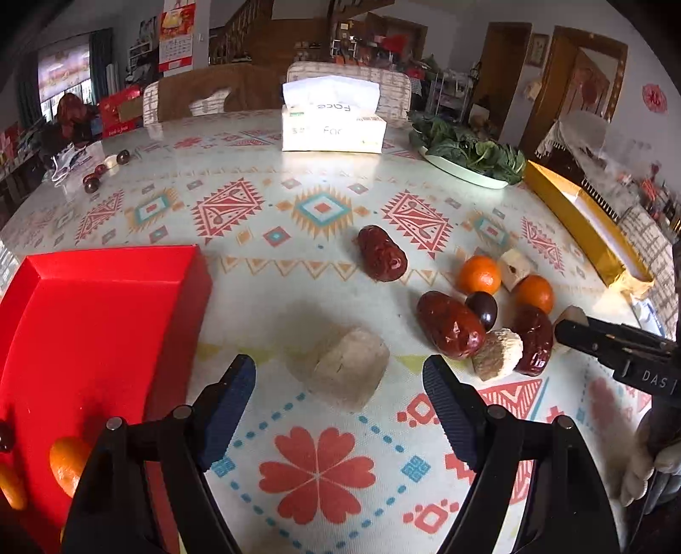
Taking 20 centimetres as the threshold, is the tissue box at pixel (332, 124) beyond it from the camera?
yes
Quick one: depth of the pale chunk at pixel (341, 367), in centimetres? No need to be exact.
Looks like 11 centimetres.
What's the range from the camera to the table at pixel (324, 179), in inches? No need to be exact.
It's about 11 inches away.
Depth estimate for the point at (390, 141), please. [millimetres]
391 millimetres from the camera.
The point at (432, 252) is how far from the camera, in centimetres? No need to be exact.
The depth is 21 centimetres.
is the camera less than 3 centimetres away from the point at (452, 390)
no
